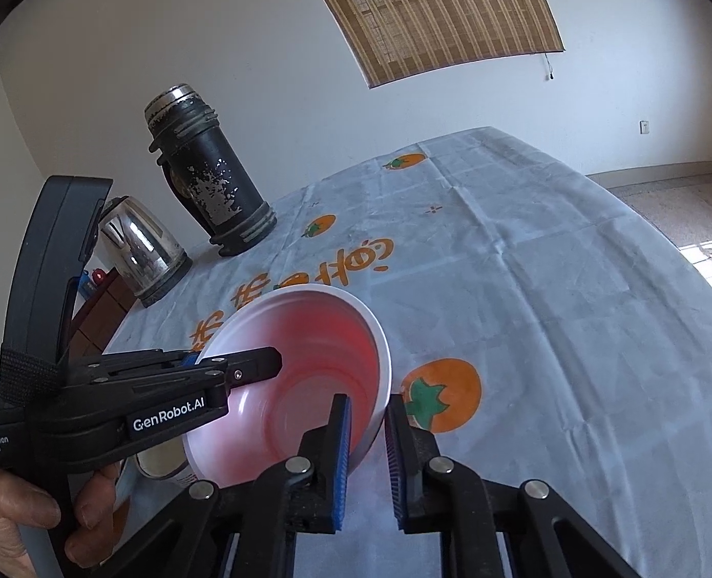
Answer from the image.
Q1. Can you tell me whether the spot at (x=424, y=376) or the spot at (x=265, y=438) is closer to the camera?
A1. The spot at (x=265, y=438)

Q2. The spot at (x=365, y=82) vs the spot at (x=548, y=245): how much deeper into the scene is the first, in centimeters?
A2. Approx. 118.6 cm

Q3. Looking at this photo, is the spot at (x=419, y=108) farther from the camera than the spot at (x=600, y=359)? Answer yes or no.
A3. Yes

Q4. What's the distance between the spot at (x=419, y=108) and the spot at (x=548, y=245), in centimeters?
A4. Approx. 158.0 cm

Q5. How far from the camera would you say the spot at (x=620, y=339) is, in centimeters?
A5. Approx. 14.9 cm

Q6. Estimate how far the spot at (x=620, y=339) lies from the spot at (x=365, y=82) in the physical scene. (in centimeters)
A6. Approx. 172.2 cm

